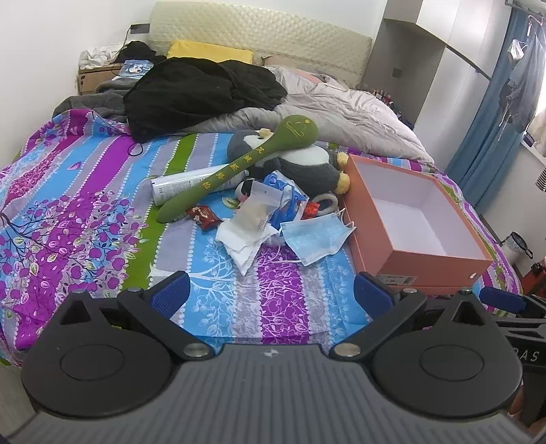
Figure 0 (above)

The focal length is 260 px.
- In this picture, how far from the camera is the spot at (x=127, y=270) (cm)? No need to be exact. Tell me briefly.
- Maybe 36 centimetres.
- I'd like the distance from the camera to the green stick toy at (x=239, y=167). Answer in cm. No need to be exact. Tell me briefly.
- Maybe 55 centimetres.
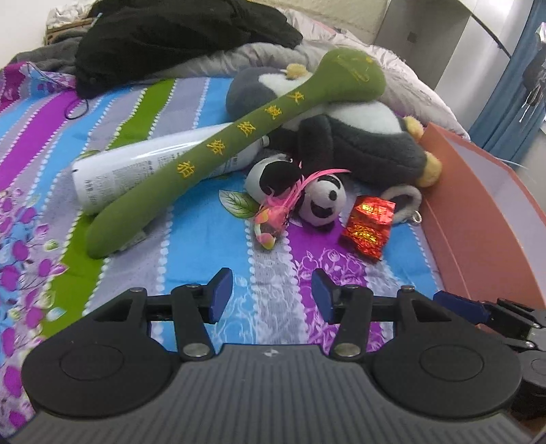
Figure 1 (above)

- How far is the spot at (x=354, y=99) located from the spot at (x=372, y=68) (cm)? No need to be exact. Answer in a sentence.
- My estimate is 6 centimetres.
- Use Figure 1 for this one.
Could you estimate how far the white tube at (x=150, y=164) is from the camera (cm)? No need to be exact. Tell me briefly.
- Looks like 22 centimetres.
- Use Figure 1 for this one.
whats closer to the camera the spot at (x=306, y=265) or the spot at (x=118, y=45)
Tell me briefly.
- The spot at (x=306, y=265), it seems.
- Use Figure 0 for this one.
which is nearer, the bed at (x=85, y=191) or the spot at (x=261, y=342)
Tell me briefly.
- the spot at (x=261, y=342)
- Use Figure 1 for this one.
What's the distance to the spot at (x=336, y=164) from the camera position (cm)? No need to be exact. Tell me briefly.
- 32 centimetres or so.
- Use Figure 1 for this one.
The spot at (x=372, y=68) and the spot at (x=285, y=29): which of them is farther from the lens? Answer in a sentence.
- That's the spot at (x=285, y=29).
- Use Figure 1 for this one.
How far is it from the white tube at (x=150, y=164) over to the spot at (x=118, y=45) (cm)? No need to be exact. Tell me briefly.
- Around 31 centimetres, point to point.
